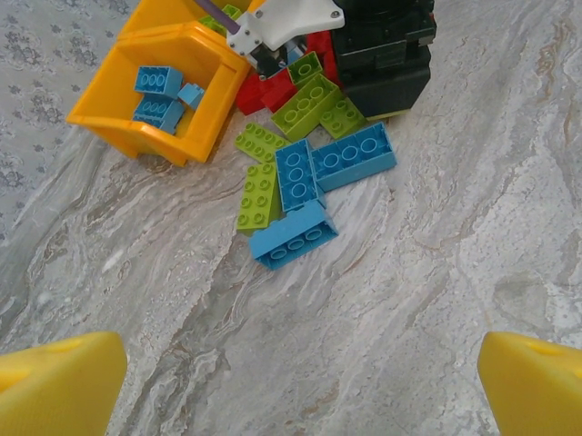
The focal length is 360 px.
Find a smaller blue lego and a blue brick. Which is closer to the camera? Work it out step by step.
Smaller blue lego: at (191, 94), depth ≈ 39.2 cm
Blue brick: at (306, 229), depth ≈ 26.3 cm
Compare the depths: 26.3 < 39.2
Closer to the camera: blue brick
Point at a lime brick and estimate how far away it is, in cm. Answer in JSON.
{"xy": [261, 197], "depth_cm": 30.7}
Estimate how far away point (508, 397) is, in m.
0.081
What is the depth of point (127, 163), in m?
0.455
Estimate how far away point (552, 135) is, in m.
0.244
